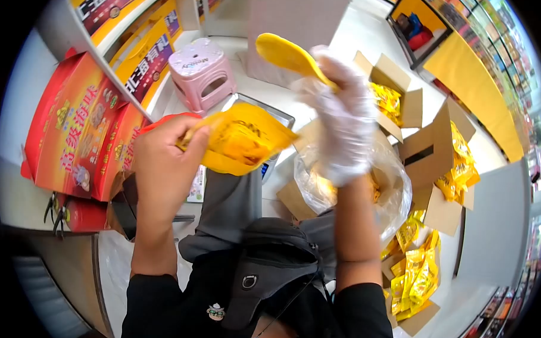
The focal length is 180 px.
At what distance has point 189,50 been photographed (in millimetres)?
660

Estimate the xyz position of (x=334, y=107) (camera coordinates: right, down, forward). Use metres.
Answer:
(0.062, -0.059, 0.163)

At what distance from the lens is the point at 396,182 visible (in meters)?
0.729

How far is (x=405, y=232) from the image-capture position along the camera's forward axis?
78.6cm

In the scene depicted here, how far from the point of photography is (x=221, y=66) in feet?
2.323

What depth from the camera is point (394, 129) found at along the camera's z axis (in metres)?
0.747

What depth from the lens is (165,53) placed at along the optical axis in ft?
2.341

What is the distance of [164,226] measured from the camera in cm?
17.5

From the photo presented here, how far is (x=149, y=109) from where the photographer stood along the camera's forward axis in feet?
2.446

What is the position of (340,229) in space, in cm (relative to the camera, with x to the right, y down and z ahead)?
(11.2, 9.7, 26.8)

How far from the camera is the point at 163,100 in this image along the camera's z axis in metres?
0.840

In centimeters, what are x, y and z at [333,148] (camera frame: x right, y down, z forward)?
(6.7, -2.1, 18.8)
